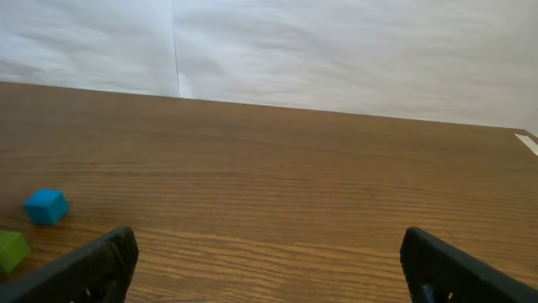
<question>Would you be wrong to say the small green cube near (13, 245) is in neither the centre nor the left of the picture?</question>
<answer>yes</answer>
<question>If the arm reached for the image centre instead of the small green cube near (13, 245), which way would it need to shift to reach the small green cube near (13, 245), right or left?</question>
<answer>left</answer>
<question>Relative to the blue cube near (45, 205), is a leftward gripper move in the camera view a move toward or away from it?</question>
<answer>toward</answer>
